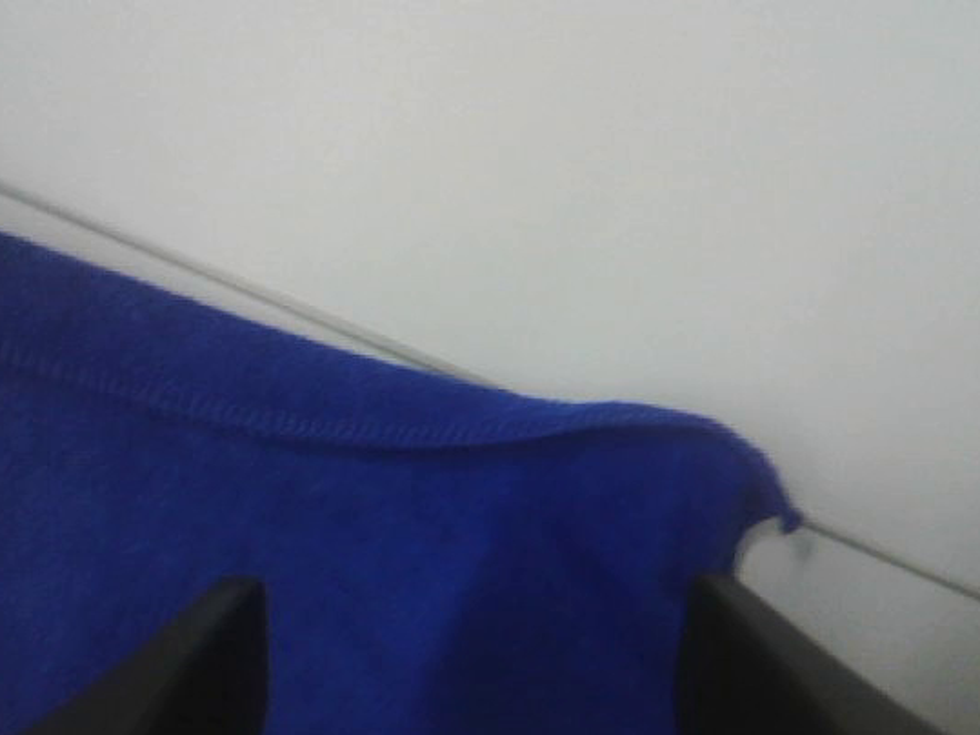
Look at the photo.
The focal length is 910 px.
Determine the axial distance between the fingertips and the towel at 475,555. (in mm) Format: JSON Answer: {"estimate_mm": 62}
Sideways move to line up with the towel at 475,555, please. (in mm) Format: JSON Count left as positive. Answer: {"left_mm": -2}
